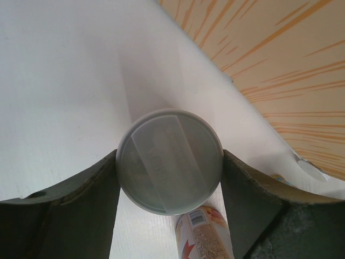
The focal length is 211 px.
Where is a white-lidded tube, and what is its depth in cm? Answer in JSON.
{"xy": [161, 135], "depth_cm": 12.2}
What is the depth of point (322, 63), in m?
0.12
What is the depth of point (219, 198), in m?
0.26
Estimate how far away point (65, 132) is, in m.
0.24
